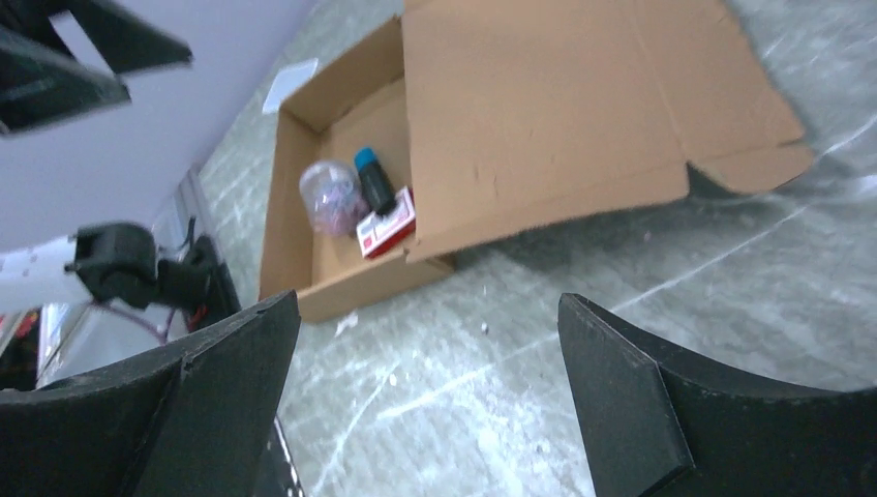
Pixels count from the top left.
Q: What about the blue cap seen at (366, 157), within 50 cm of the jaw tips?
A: Yes.
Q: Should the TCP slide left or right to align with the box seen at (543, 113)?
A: Right.
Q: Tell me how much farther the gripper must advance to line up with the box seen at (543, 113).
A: 0.194 m.
